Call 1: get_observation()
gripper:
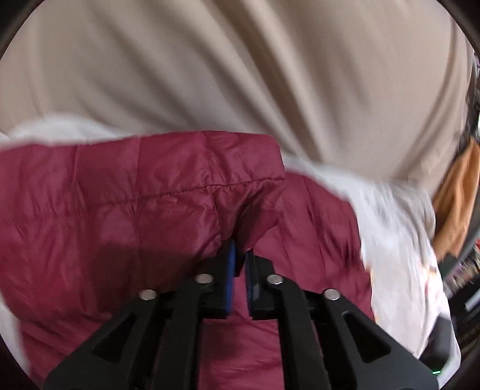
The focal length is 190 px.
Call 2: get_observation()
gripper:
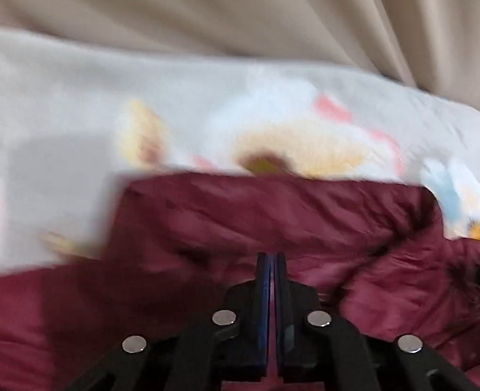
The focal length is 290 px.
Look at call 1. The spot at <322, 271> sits 8 inches from the camera.
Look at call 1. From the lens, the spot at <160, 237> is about 5 inches away.
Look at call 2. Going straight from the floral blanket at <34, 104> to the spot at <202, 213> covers 6 inches.
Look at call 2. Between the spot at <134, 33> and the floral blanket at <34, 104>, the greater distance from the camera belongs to the spot at <134, 33>.
